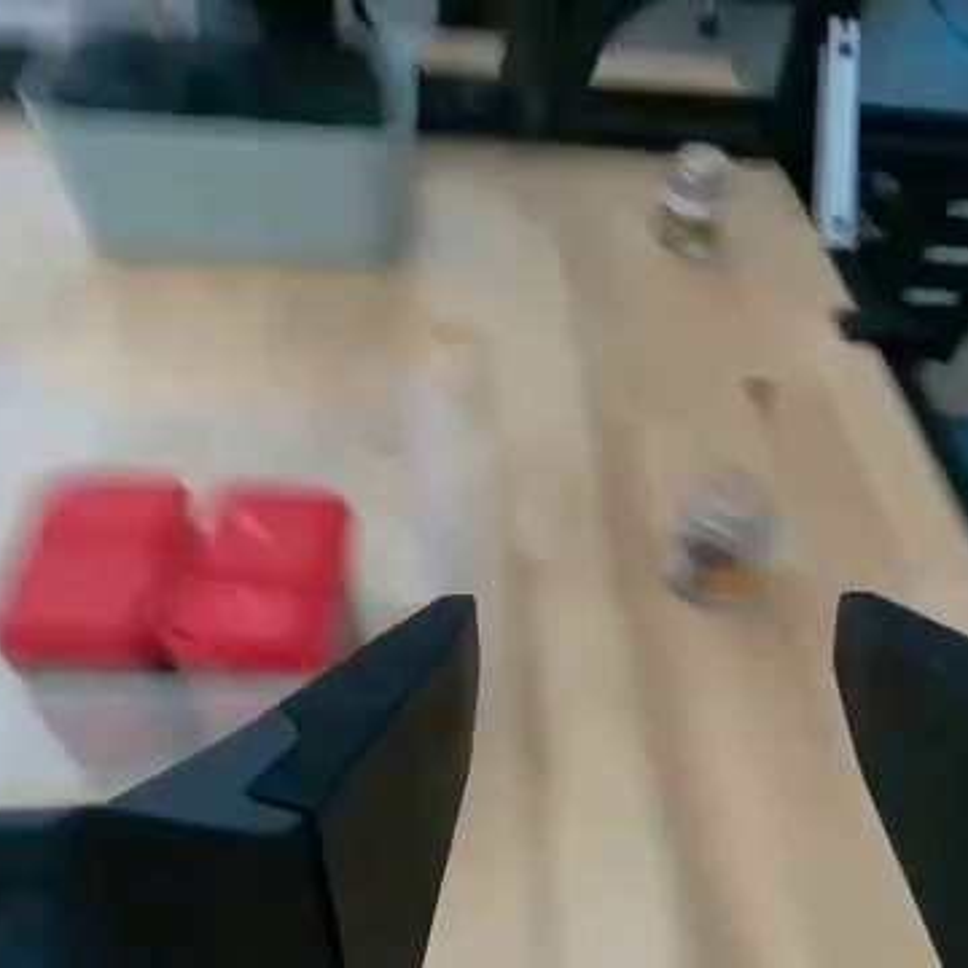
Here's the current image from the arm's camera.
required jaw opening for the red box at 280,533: 4.1 cm
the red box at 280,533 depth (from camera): 27.5 cm
